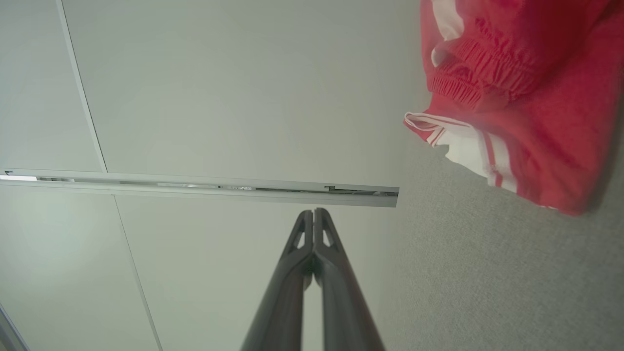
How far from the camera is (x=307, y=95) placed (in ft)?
2.30

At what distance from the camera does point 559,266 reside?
0.14m

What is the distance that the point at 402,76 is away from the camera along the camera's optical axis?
2.189ft

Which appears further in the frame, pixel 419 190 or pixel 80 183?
pixel 80 183

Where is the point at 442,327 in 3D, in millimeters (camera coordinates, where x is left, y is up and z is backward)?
(-136, -139, -246)

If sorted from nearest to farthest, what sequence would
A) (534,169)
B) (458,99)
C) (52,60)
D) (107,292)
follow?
(534,169) < (458,99) < (52,60) < (107,292)

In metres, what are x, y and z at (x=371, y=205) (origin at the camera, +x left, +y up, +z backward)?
(-0.204, -0.036, -0.822)

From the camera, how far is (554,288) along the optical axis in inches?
5.57

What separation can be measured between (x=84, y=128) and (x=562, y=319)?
1.08 meters

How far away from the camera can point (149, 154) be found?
30.55 inches

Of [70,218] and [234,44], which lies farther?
[70,218]

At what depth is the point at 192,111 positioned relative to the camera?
28.60 inches

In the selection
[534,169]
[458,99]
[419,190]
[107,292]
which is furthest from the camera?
[107,292]

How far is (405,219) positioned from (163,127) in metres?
0.76

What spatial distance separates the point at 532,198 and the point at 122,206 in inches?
41.91

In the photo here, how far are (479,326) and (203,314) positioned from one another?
108.2 cm

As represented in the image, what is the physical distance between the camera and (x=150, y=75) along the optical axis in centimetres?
68.6

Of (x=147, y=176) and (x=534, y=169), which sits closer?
(x=534, y=169)

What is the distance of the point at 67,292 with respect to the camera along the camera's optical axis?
93.4cm

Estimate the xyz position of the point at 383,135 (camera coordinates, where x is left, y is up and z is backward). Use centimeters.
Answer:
(-21.8, 18.3, -73.4)

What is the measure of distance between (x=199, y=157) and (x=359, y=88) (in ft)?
1.78

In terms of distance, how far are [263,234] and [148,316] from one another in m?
0.67

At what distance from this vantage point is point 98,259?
91.6 cm
